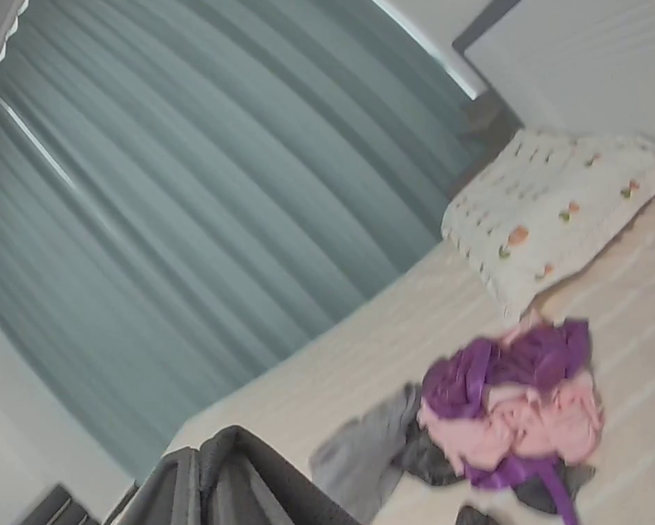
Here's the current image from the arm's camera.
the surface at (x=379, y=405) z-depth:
0.6 meters.
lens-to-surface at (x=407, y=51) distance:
1.4 meters.
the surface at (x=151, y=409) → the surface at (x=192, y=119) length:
1.9 meters.
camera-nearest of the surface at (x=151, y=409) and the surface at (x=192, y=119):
The surface at (x=192, y=119).
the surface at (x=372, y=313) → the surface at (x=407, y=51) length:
1.1 meters.
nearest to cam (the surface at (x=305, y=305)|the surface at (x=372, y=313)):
The surface at (x=372, y=313).
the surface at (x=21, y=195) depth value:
1.7 meters.
